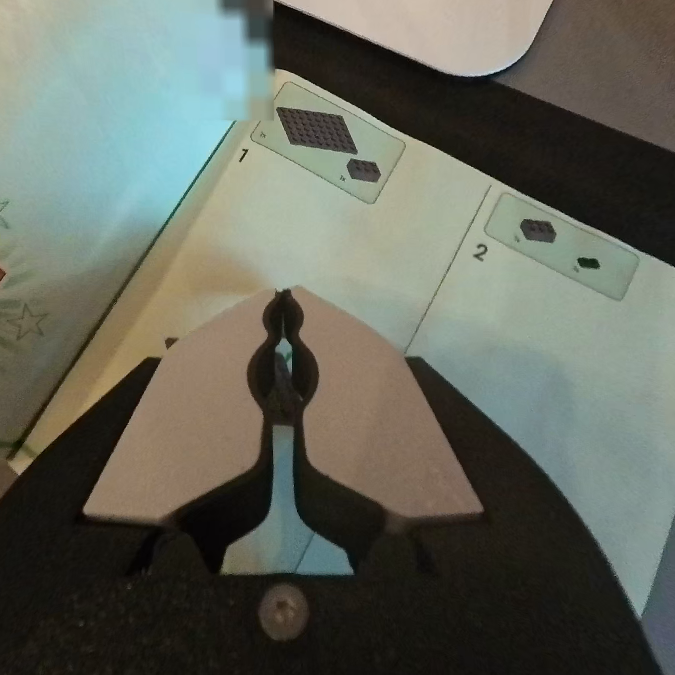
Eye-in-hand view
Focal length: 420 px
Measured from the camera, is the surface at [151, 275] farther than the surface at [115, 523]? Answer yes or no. yes
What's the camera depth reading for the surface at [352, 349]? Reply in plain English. The surface at [352, 349] is at a depth of 4 in.
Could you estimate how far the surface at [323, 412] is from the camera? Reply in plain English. From where the picture was taken, the surface at [323, 412] is about 3 in away.
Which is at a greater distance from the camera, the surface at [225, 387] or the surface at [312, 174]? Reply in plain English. In this photo, of the surface at [225, 387] and the surface at [312, 174], the more distant one is the surface at [312, 174].
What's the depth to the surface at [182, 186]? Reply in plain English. The surface at [182, 186] has a depth from the camera of 6 in.
